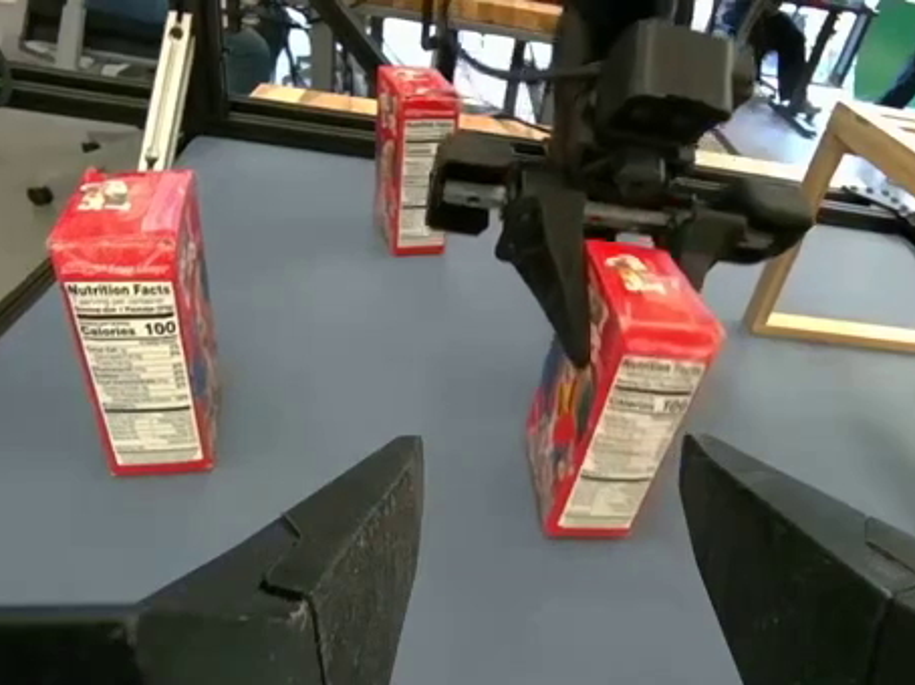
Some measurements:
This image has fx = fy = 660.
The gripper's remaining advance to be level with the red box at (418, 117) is 0.372 meters.
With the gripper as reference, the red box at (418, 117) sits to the left.
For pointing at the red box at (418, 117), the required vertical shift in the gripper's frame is up.
